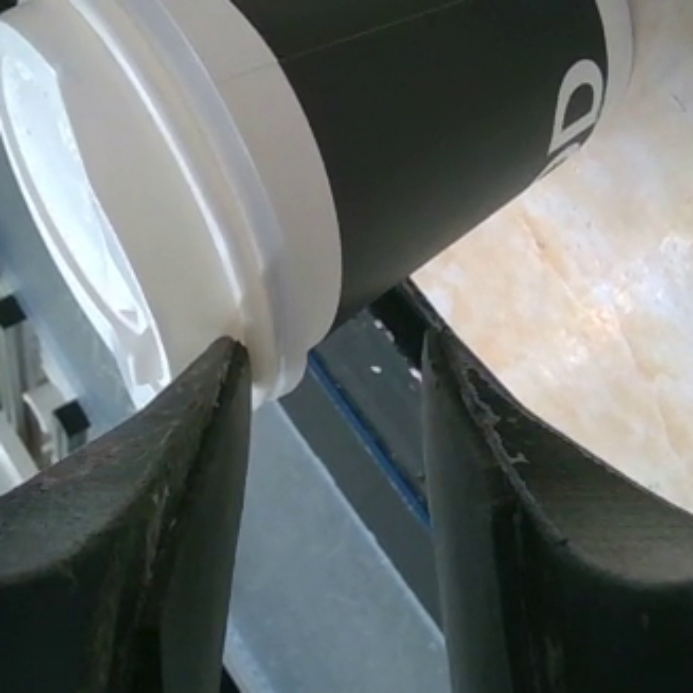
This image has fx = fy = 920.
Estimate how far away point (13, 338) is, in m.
0.838
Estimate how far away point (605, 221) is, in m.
0.232
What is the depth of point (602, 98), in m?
0.198
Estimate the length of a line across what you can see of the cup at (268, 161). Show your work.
True size ≈ 11.9 cm
Opposite edges: (21, 189), (596, 124)
Size in the image = √((596 - 21)² + (189 - 124)²) = 579 px
